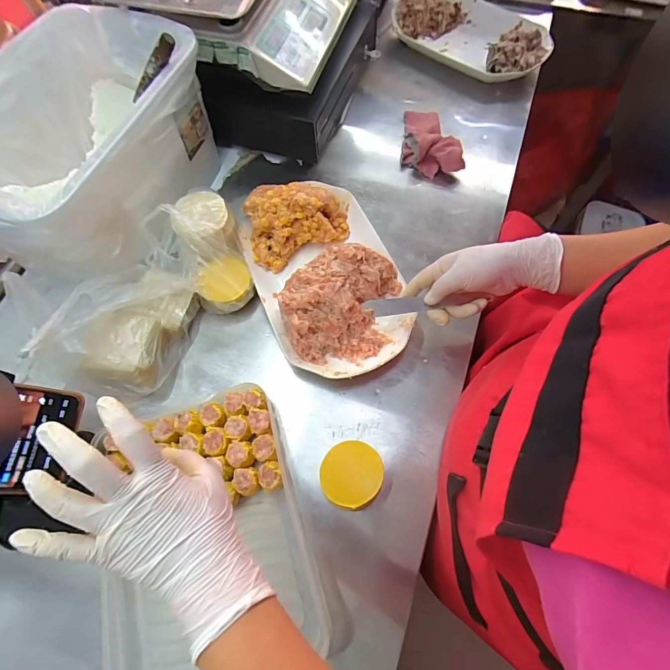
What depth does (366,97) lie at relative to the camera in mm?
731

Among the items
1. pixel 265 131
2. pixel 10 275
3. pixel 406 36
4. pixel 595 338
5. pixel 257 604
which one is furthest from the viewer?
pixel 406 36

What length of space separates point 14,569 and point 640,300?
25.07 inches

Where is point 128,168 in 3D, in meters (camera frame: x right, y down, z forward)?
(-0.257, -0.207, 0.469)

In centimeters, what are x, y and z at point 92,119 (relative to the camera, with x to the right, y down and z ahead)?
(-41.1, -36.6, 63.9)

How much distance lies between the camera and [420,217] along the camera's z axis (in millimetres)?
617

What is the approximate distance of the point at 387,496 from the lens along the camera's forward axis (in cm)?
46.4

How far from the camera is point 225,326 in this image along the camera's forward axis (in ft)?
1.86

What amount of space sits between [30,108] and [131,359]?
0.42 meters

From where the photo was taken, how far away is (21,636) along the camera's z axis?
407 millimetres

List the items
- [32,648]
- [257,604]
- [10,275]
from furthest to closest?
[10,275] → [32,648] → [257,604]

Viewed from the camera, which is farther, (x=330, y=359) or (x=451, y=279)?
(x=330, y=359)

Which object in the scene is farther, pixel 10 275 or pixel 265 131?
pixel 265 131

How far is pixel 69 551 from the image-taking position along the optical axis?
0.25 metres

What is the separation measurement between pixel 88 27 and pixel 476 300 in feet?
2.21

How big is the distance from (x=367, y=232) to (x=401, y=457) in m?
0.33

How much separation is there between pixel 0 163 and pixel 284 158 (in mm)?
415

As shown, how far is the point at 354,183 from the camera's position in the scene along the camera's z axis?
66.0cm

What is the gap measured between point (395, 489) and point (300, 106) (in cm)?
57.7

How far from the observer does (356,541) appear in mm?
460

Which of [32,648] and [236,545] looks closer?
[236,545]

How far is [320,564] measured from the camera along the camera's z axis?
1.413ft

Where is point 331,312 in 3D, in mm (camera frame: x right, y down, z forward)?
(-5, -29, 494)
